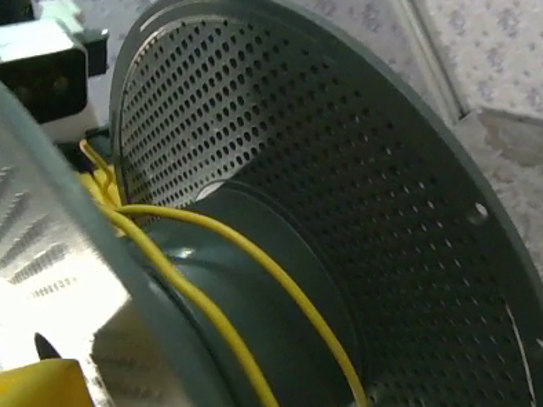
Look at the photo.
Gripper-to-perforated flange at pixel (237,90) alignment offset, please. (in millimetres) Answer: Left 27 mm; up 33 mm
